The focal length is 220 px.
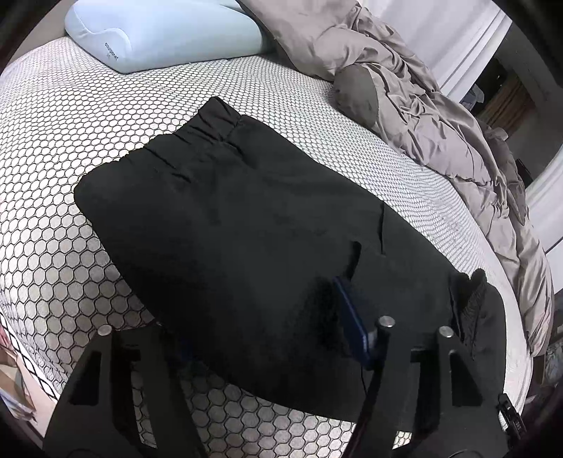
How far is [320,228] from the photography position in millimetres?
189

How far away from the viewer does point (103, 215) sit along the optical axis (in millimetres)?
123

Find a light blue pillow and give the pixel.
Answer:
(165, 31)

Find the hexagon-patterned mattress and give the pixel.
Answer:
(88, 105)

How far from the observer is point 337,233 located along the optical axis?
0.634ft

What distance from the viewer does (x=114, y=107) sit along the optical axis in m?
0.19

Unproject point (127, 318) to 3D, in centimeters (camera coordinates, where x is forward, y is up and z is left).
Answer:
(10.8, -6.0, 9.2)

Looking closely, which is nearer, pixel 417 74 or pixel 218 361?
pixel 218 361

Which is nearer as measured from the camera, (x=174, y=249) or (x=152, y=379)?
(x=152, y=379)

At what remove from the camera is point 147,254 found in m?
0.12

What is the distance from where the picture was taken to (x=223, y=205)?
0.549ft

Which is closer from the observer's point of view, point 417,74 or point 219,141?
point 219,141

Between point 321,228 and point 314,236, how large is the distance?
0.042 feet

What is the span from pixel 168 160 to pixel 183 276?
0.361 ft

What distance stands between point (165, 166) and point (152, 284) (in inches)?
4.15

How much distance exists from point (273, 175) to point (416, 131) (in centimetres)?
53.4

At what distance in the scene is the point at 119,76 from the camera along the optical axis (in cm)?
22.5

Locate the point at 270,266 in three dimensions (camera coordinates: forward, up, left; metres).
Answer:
(0.148, -0.030, 0.001)

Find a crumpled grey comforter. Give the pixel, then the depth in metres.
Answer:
[422, 116], 0.508 metres

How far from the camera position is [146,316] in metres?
0.11
